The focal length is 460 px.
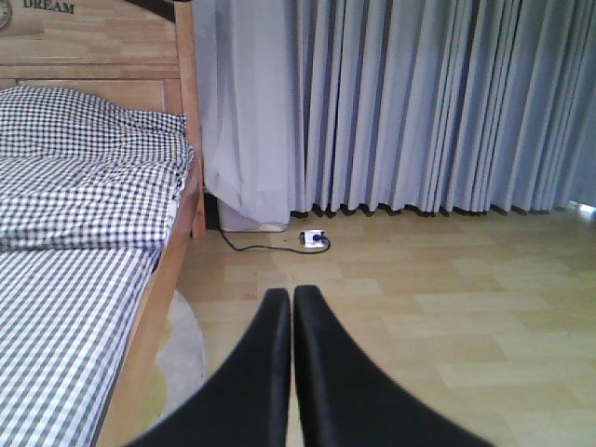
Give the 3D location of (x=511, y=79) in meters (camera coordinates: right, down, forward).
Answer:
(1.063, -0.590, 2.208)

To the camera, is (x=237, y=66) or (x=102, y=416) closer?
(x=102, y=416)

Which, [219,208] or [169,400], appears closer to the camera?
[169,400]

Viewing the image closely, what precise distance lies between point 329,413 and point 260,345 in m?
0.025

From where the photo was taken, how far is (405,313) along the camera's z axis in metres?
1.675

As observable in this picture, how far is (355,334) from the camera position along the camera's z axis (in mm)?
1558

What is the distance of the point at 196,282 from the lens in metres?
1.823

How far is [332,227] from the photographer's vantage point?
7.552ft

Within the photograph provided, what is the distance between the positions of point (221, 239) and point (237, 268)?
275 millimetres

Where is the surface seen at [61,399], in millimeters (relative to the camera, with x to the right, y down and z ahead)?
(-332, 289, 684)

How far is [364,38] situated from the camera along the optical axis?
6.917 feet

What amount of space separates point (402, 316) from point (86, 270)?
3.607 feet

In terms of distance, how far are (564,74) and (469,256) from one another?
1014mm

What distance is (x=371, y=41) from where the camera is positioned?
2.107 m

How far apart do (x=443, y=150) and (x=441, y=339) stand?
1.083 m

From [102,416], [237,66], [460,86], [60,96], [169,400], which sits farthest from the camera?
[460,86]

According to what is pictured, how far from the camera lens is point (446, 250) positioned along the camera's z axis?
2109 millimetres

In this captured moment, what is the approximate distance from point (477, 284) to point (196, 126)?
132.5 centimetres

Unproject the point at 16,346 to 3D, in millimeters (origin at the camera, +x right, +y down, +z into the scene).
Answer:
(-454, 240, 778)

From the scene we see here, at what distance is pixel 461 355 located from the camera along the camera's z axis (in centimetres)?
148.0

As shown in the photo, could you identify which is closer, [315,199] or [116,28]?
[116,28]

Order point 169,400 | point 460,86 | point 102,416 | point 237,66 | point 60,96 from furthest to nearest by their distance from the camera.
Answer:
point 460,86
point 237,66
point 60,96
point 169,400
point 102,416

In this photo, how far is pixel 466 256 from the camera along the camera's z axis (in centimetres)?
206.6
